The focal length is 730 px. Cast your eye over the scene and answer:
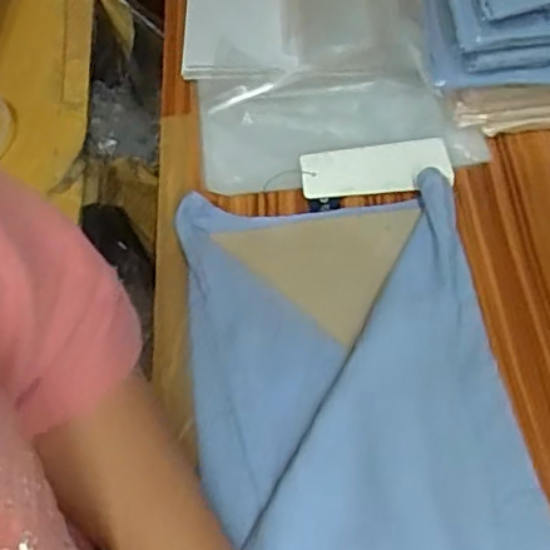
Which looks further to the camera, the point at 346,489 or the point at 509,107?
the point at 509,107

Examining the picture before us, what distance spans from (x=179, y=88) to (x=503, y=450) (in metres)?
0.41

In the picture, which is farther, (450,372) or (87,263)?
(450,372)

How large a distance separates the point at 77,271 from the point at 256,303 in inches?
7.99

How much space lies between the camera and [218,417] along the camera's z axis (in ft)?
1.59

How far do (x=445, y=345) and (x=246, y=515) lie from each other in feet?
0.55

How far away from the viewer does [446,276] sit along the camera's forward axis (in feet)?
1.71

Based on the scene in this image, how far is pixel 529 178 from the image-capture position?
1.937 feet

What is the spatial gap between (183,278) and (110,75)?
38.8 centimetres

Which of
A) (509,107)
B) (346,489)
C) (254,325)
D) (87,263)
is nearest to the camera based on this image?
(87,263)

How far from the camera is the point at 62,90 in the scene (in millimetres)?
655

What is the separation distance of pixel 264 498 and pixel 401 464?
8.7 centimetres

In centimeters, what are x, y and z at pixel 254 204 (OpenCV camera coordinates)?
(-1.6, -5.7, 59.1)

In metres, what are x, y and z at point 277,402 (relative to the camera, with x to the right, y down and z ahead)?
(0.002, 0.084, 0.481)

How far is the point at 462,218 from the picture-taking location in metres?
0.59

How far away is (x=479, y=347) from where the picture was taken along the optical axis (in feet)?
1.63

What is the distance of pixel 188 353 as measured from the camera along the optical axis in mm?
513

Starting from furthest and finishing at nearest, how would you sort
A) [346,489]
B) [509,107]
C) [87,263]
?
[509,107]
[346,489]
[87,263]

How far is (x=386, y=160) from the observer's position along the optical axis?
0.59 metres

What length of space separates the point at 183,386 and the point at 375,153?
24.7cm

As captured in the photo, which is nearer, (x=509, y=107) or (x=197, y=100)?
(x=509, y=107)

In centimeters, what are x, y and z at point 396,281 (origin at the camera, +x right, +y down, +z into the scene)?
(8.7, 0.4, 51.9)

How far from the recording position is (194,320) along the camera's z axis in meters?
0.53
